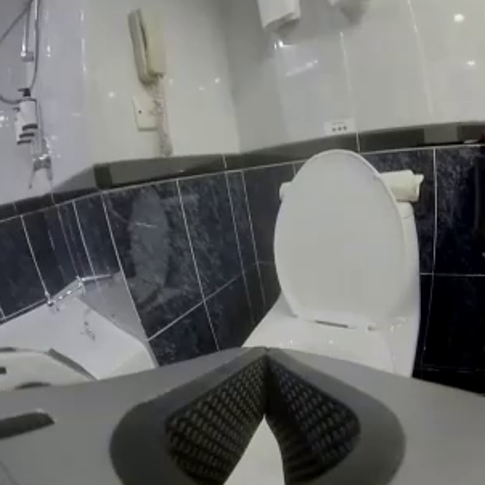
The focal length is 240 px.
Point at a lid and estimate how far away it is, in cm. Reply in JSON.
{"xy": [339, 243], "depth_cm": 60.3}
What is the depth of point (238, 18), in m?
0.77
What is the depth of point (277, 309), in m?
0.73
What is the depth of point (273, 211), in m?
0.94
